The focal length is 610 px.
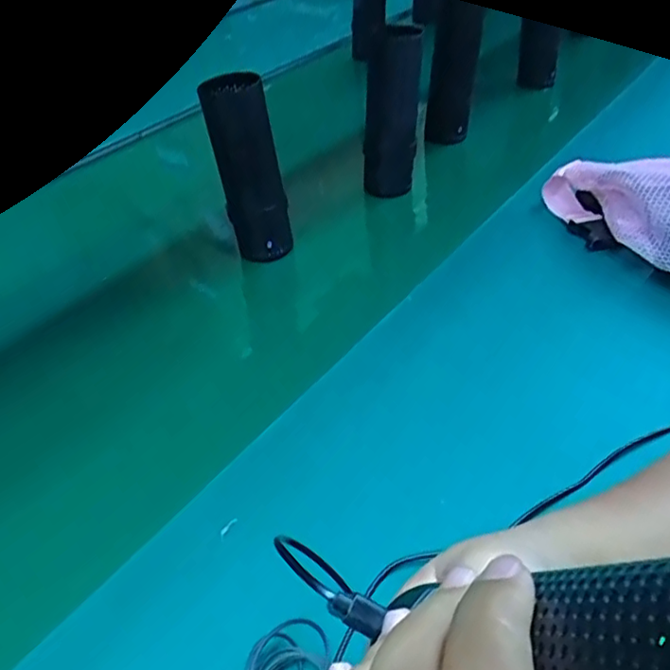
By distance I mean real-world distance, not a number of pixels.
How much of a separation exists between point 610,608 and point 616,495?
237 millimetres

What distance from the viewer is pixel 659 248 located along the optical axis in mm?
514

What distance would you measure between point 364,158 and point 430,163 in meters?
0.17

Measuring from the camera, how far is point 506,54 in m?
0.89

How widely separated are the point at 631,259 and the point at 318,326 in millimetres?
329

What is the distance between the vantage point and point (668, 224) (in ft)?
1.64

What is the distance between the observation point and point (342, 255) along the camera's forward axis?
2.291 feet

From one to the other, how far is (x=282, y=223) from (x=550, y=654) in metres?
0.50

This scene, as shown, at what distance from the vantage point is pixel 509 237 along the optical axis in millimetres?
574

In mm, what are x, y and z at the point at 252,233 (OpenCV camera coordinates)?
(-77, -95, 569)

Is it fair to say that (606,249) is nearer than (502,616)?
No

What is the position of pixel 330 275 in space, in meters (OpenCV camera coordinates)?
(-0.005, -0.067, 0.695)

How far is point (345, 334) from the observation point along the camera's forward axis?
28.26 inches

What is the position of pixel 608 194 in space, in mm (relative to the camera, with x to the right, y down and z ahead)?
(248, -127, 555)

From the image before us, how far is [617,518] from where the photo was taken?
0.988 feet

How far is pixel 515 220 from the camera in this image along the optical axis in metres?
0.59

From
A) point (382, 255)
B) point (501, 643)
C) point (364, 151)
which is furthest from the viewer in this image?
point (382, 255)

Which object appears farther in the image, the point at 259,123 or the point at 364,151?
the point at 364,151

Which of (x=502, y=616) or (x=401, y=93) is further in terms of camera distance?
(x=401, y=93)

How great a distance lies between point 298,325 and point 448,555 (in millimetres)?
453

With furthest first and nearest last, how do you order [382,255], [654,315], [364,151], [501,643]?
[382,255]
[364,151]
[654,315]
[501,643]

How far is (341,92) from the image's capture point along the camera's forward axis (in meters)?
1.03
